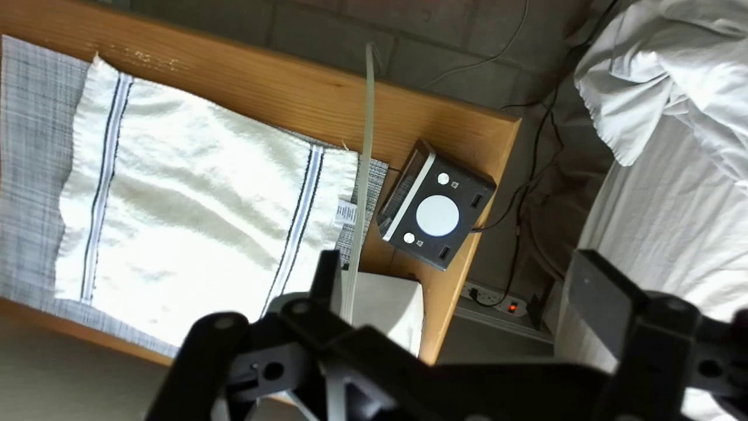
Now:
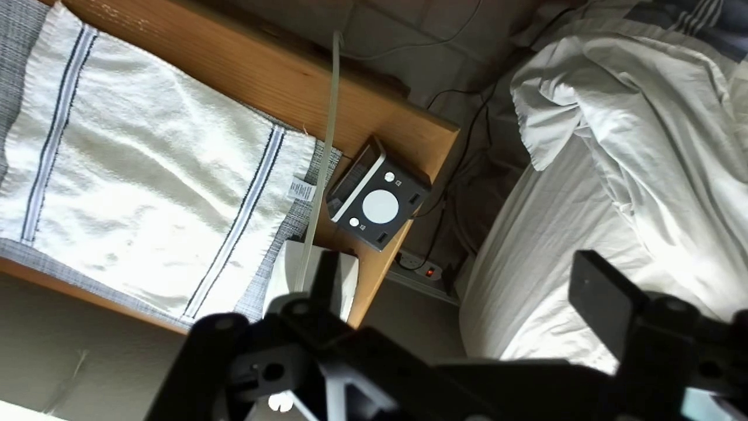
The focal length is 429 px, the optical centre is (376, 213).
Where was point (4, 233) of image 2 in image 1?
[65, 293]
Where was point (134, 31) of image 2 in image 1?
[166, 72]
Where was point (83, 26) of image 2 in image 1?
[119, 75]
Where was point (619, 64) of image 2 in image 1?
[710, 12]
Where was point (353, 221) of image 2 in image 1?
[408, 237]
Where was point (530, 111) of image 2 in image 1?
[604, 99]
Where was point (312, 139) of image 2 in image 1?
[354, 155]
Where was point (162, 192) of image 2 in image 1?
[206, 233]
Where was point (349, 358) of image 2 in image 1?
on the gripper
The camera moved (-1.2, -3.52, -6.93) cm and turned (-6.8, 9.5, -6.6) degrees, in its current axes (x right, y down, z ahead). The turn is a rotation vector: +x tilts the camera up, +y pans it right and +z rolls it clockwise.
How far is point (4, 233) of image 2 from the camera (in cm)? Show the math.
Same point in image 1: (65, 293)
Lens distortion: small
With the camera's turn undone = (65, 293) rotated by (6.8, -9.5, 6.6) degrees = (-61, 204)
Parallax in x = -61 - 4 = -65 px
Pixels from centre = -61 - 376 = -437 px
Depth = (focal length * move right - pixels from centre * move ahead) / parallax = (429 * (-1.2) - (-437) * (-6.93)) / (-65) = (-514.8 - 3028.41) / (-65) = -3543.21 / (-65) = 54.5 cm
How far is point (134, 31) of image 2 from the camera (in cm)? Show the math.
Same point in image 1: (166, 72)
Lens distortion: small
With the camera's turn undone = (166, 72) rotated by (6.8, -9.5, 6.6) degrees = (79, -38)
Parallax in y = -38 - 31 = -69 px
Pixels from centre = -38 - 213 = -251 px
Depth = (focal length * move down - pixels from centre * move ahead) / parallax = (429 * (-3.52) - (-251) * (-6.93)) / (-69) = (-1510.08 - 1739.43) / (-69) = -3249.51 / (-69) = 47.1 cm
